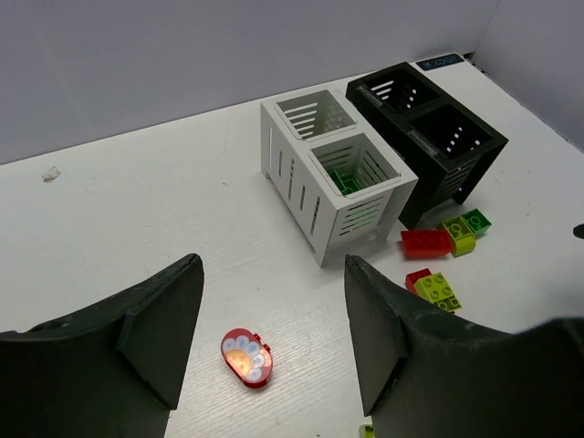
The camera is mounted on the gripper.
**Question:** the depth at the green lego at [463, 237] in inches? Number only.
**Answer:** 19.0

**Question:** How far is the small lime brick at [432, 287] displaced sideways from the gripper fingers in inches? Number only. Use signs: + is right.
**Answer:** 7.0

**Question:** How far is it, along the gripper's heading, from the fingertips to the white slatted two-compartment box at [368, 189] in inches? Number only.
**Answer:** 7.5

**Question:** how much further forward from fingertips to the small lime brick at [432, 287]
Report lengths in inches. Number only.
**Answer:** 5.0

**Question:** How far is the white slatted two-compartment box at [368, 189] displaced sideways from the gripper fingers in inches? Number only. Use signs: + is right.
**Answer:** 3.7

**Question:** What lateral offset separates the green lego at [463, 237] from the gripper's fingertips in inches? Number only. Count right as positive.
**Answer:** 9.6

